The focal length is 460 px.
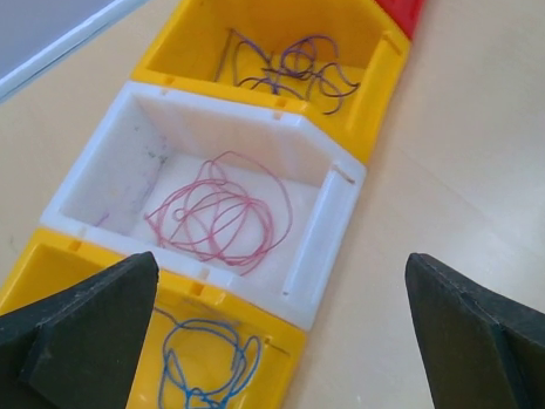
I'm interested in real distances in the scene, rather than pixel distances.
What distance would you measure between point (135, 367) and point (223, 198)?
9.29 inches

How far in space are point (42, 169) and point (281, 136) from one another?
24.6 cm

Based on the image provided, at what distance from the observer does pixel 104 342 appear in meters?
0.114

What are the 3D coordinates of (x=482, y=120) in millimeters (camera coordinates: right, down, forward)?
(164, -66, 349)

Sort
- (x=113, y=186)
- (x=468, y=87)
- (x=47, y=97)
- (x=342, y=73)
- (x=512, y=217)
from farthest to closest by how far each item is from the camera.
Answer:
1. (x=47, y=97)
2. (x=342, y=73)
3. (x=468, y=87)
4. (x=113, y=186)
5. (x=512, y=217)

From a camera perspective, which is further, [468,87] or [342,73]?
[342,73]

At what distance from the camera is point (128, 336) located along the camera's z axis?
5.06 inches

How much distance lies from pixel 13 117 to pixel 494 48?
1.490 ft

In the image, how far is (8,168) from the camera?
43.7 centimetres

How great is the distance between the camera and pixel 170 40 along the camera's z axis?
14.03 inches

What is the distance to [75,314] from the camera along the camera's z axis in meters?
0.100

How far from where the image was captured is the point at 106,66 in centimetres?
47.2

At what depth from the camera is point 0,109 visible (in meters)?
0.476

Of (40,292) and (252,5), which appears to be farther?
(252,5)

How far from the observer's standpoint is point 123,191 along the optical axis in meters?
0.351

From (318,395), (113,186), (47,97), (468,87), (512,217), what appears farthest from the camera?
(47,97)

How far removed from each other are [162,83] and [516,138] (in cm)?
26.4

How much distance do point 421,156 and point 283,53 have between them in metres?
0.146

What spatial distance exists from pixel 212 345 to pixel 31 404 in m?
0.237

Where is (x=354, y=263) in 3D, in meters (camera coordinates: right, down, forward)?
(0.058, 0.041, 0.321)

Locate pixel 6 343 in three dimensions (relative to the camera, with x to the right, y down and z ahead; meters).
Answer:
(-0.046, 0.024, 0.080)

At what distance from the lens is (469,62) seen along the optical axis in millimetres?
375

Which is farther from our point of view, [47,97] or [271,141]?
[47,97]
